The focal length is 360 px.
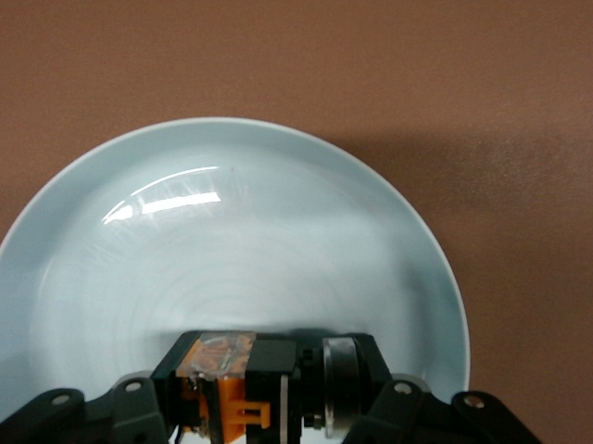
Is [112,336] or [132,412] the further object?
[112,336]

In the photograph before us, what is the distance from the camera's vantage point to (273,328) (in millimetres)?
147

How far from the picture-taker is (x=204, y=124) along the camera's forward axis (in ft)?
0.415

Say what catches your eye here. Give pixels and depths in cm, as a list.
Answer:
- pale blue plate (232, 251): 14.2 cm
- orange switch (241, 392): 11.9 cm

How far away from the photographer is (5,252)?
0.129m

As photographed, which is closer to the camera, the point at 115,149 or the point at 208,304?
the point at 115,149

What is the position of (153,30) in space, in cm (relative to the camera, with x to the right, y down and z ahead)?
(-5.7, -7.7, 14.0)

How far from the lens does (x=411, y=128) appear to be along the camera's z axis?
142 millimetres

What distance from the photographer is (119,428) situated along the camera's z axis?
3.39 inches

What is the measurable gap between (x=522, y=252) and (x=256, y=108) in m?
0.123

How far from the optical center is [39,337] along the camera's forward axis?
0.143 m

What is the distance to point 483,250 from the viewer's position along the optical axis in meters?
0.147

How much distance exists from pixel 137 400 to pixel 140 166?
0.080 meters

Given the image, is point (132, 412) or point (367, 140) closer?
point (132, 412)

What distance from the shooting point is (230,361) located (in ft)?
0.412

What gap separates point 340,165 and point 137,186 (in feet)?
0.256

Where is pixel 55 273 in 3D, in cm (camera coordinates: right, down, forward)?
(-9.6, 1.9, 14.0)

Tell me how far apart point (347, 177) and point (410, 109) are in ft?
0.133
